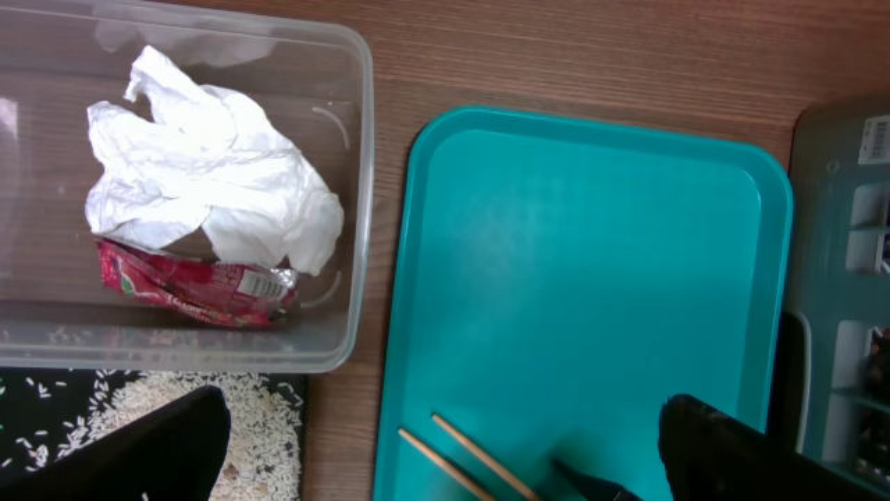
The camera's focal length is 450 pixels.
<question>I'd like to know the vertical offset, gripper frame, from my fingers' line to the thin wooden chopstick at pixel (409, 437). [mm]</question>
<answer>Down 204 millimetres.</answer>
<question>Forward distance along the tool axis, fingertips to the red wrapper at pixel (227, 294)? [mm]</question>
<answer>~192 millimetres.</answer>
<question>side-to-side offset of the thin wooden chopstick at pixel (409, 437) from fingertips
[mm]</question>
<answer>Left 28 millimetres.</answer>
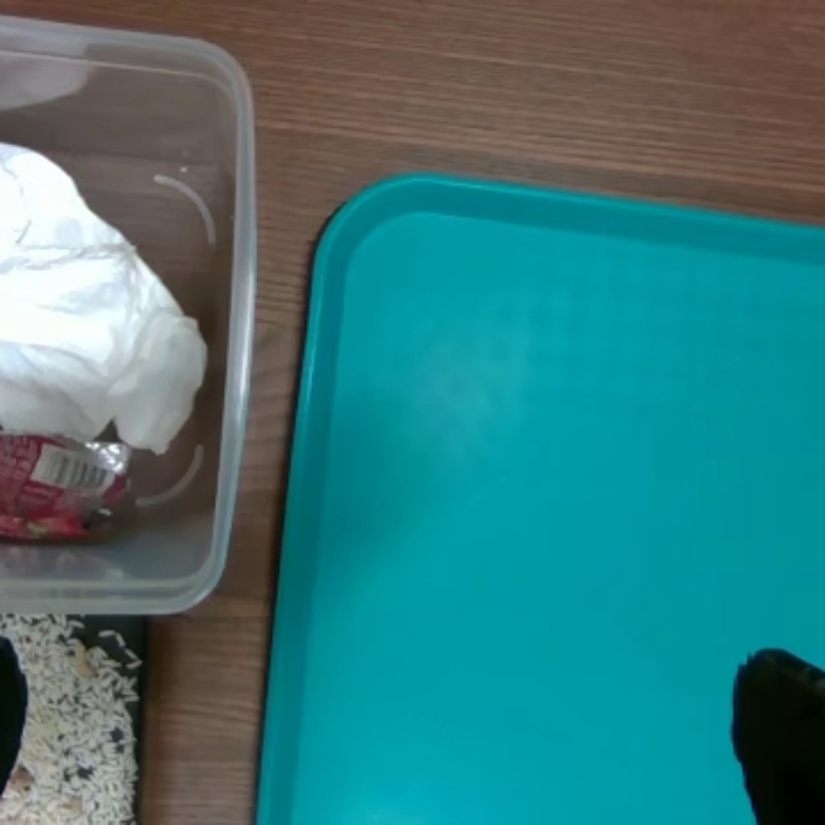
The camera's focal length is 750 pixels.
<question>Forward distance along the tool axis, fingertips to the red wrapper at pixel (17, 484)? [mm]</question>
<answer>~192 millimetres.</answer>
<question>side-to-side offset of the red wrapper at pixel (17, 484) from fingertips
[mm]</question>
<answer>Left 151 millimetres.</answer>
